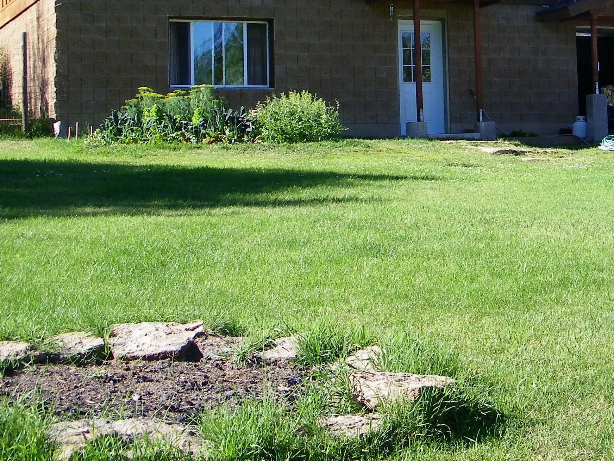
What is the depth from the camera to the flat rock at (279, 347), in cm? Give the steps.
Edges: (254, 356), (299, 348)
True size parallel to the image plane ≈ 21.8 cm
Size in pixels = √((299 − 254)² + (356 − 348)²) = 46 px
Focal length ≈ 1480 px
Distance from the camera = focal length × true size / size in pixels = 1480 × 21.8 / 46 = 701.4 cm
